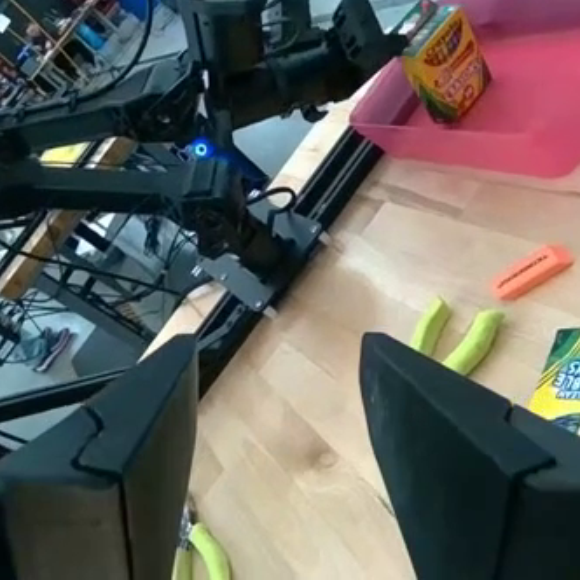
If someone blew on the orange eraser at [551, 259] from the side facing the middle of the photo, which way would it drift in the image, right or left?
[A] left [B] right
[B]
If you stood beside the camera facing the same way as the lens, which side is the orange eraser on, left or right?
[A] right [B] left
[A]
